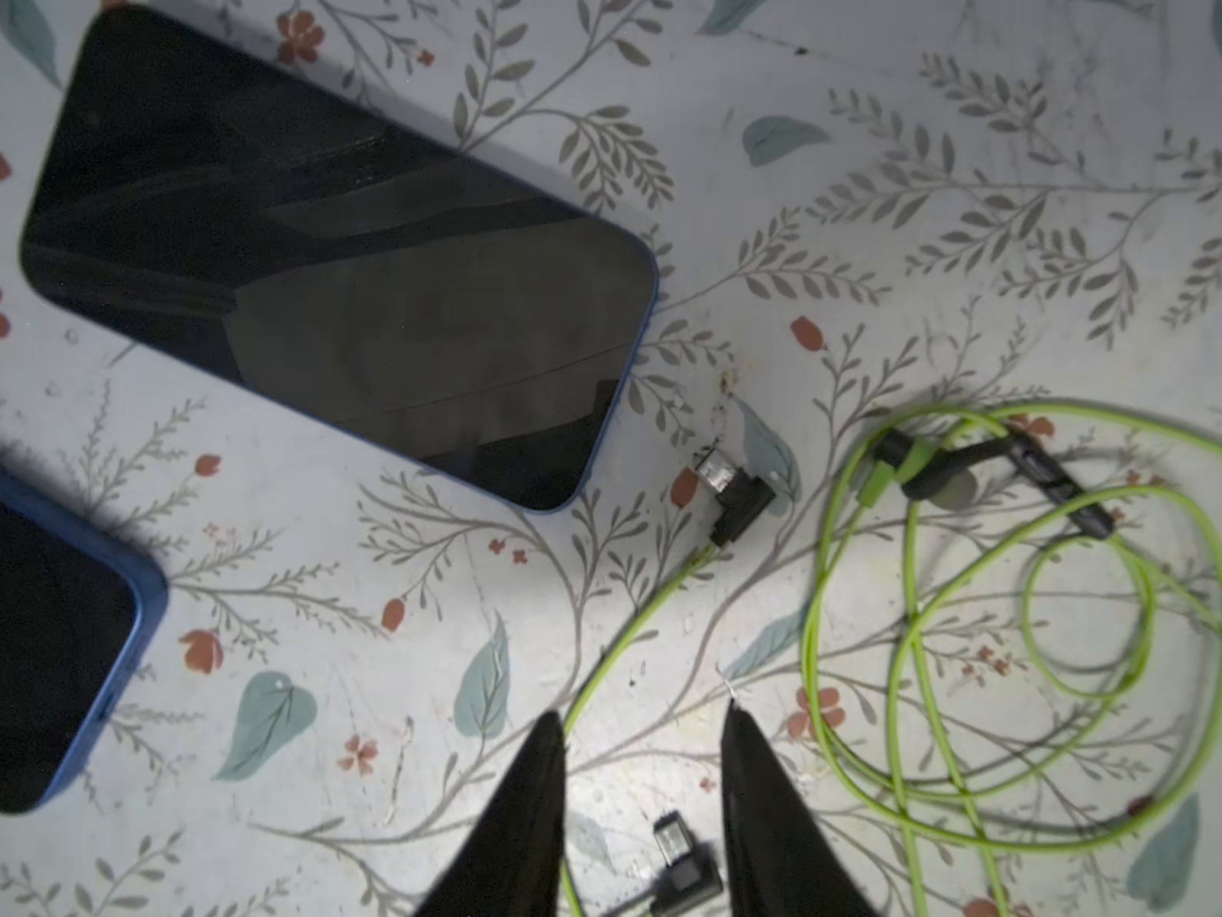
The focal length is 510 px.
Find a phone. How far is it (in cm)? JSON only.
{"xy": [263, 231], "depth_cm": 12.7}
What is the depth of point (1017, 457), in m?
0.134
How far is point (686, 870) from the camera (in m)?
0.141
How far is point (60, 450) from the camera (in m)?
0.136
